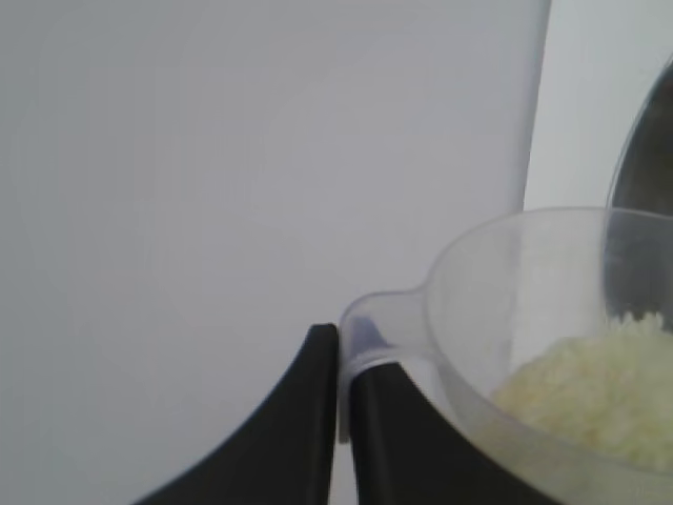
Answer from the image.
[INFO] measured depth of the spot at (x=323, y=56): 47.9 centimetres.
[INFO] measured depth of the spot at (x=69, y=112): 44.6 centimetres.
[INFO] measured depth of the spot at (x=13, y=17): 45.6 centimetres.
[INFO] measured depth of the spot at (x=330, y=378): 9.5 centimetres.
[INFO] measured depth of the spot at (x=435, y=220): 46.2 centimetres.
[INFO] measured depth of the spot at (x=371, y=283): 41.9 centimetres.
